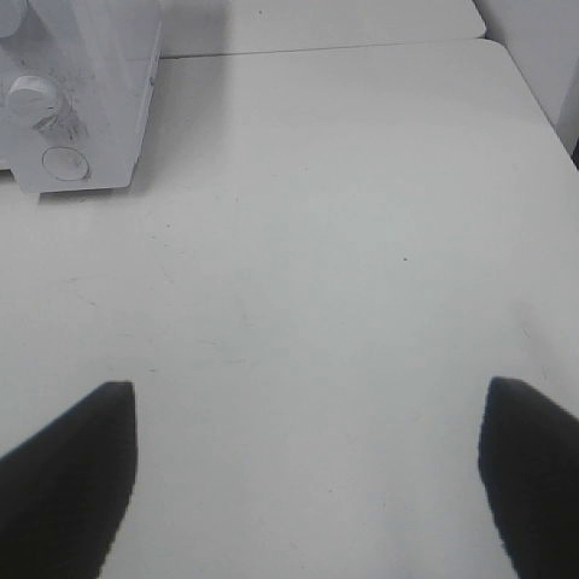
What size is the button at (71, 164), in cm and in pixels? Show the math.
True span ≈ 3.5 cm
Opposite edges: (44, 164), (87, 164)
Span in pixels = 87 - 44 = 43 px
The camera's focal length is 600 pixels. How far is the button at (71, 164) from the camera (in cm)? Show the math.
Distance from the camera = focal length × true span / span in pixels = 600 × 3.5 / 43 = 48.8 cm
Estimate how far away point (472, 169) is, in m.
0.549
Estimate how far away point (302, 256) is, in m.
0.482
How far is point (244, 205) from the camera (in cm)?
52.4
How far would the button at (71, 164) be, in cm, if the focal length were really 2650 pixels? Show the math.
Distance from the camera = focal length × true span / span in pixels = 2650 × 3.5 / 43 = 215.7 cm
